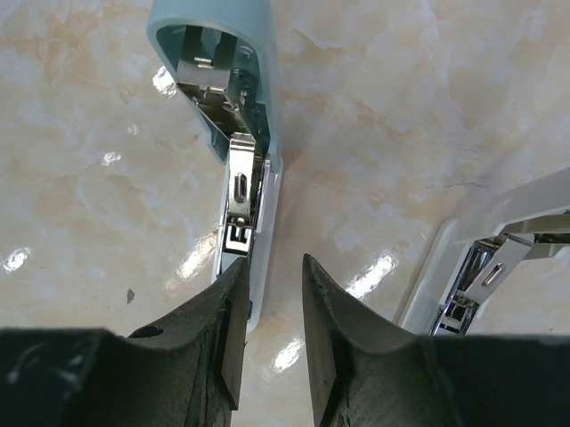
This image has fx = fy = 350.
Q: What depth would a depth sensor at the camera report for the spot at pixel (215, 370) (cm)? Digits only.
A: 7.0
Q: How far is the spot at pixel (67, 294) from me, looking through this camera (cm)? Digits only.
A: 20.8
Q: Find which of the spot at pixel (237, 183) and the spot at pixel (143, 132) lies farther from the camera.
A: spot at pixel (143, 132)
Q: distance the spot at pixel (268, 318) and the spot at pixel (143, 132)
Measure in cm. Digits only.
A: 12.6
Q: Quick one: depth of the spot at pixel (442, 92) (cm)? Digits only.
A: 18.0
